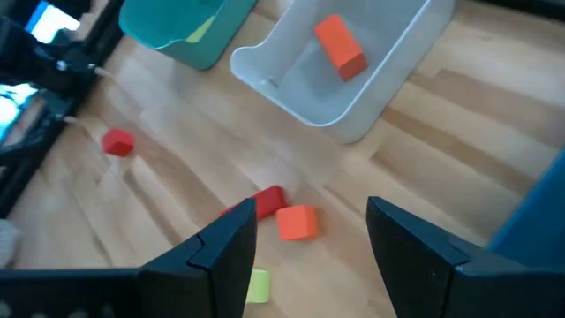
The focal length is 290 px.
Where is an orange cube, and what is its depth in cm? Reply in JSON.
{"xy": [297, 220], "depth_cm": 26.8}
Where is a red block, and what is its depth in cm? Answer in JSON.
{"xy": [118, 138], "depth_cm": 42.4}
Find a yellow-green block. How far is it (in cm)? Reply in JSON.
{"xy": [259, 283], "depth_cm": 28.8}
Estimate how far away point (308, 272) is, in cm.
28.3
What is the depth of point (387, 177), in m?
0.273
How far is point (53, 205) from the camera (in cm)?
50.3
